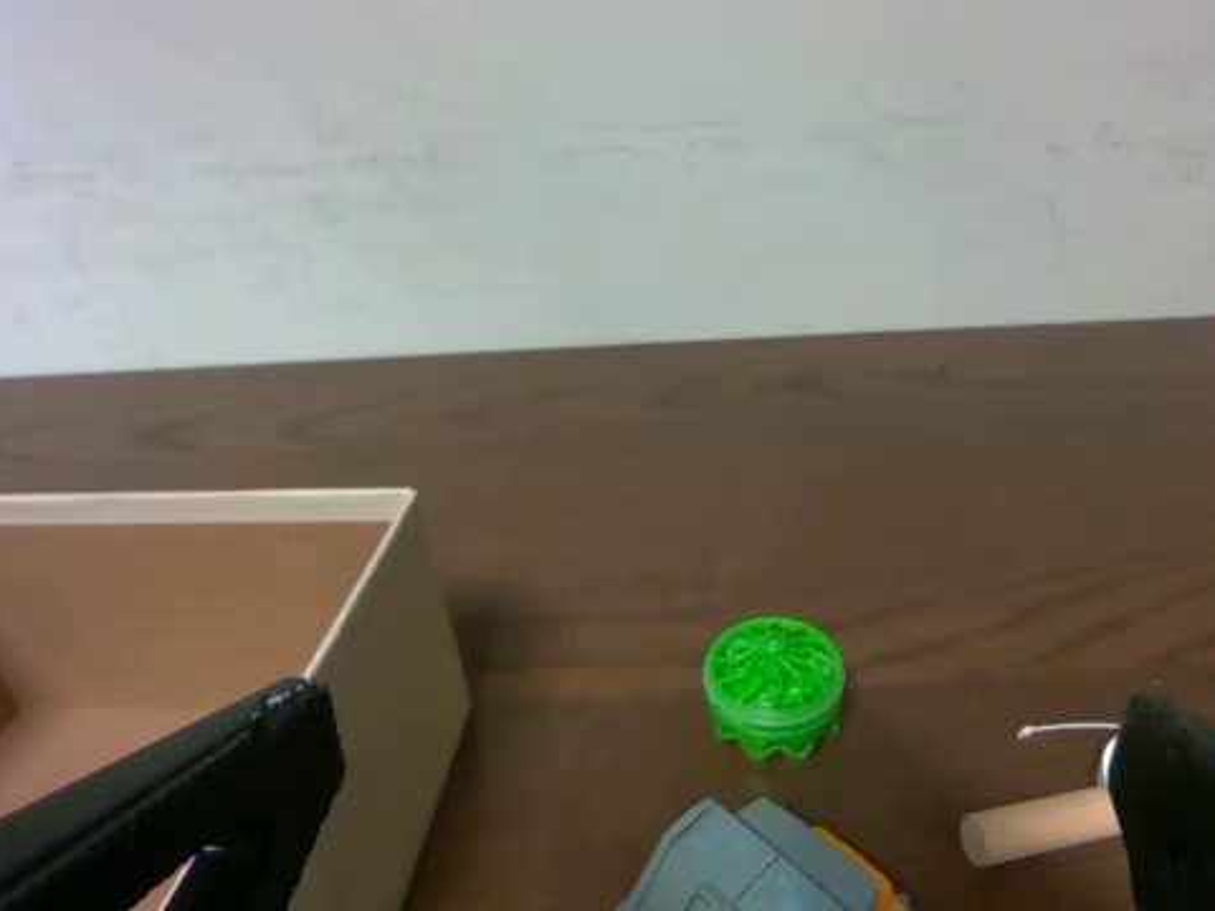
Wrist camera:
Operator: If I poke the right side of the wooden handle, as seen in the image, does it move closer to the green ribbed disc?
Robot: Yes
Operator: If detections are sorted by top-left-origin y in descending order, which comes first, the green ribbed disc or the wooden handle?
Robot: The wooden handle
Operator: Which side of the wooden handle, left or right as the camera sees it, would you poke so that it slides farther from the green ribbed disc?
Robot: Left
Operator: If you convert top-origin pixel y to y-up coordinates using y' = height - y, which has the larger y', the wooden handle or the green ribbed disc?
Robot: The green ribbed disc
